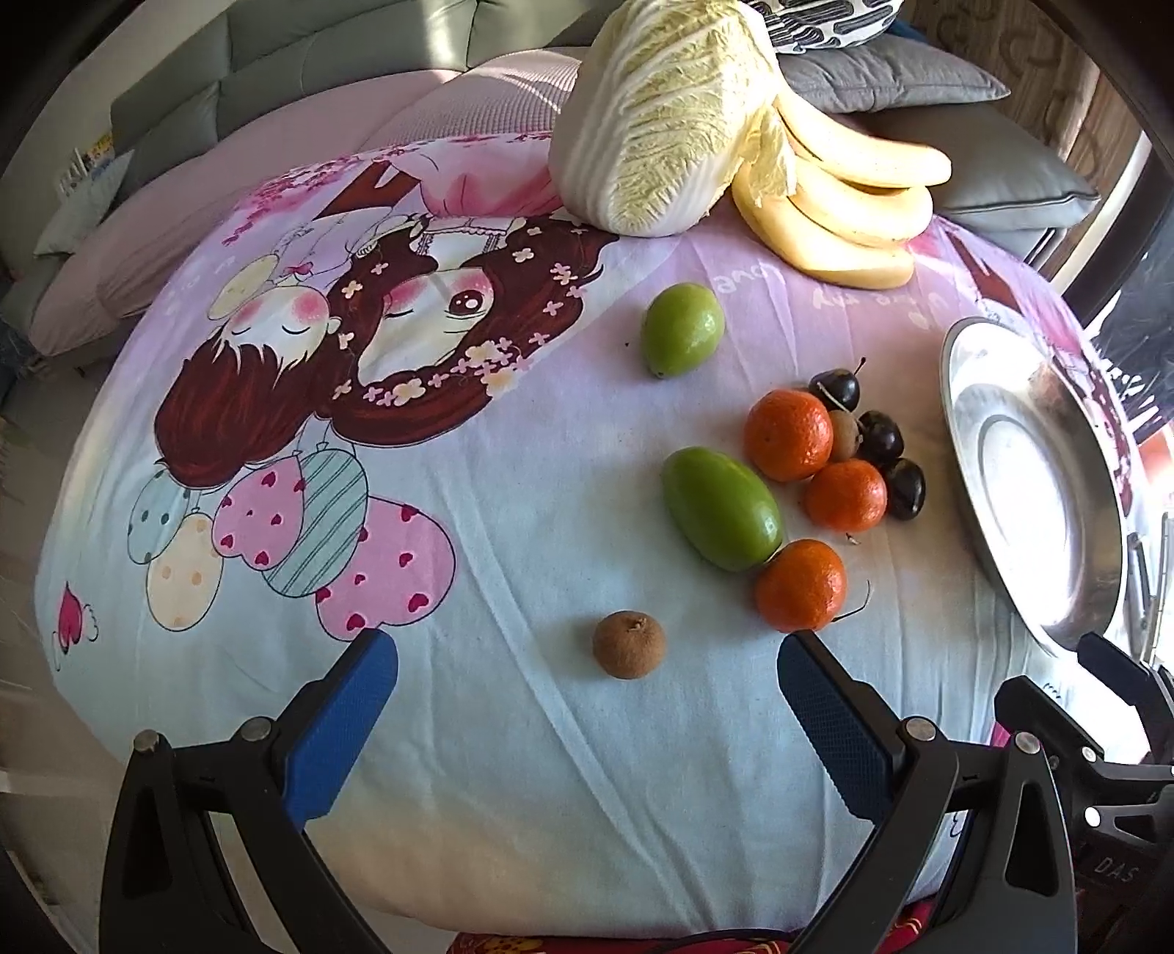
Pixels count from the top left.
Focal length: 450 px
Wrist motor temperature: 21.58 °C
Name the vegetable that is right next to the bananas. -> a napa cabbage
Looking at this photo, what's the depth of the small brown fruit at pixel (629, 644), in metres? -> 0.148
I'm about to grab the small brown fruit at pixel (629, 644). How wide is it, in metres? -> 0.026
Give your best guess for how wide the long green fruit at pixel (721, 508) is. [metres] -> 0.037
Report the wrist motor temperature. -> 21.58 °C
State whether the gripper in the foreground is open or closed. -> open
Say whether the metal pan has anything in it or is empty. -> The metal pan is empty.
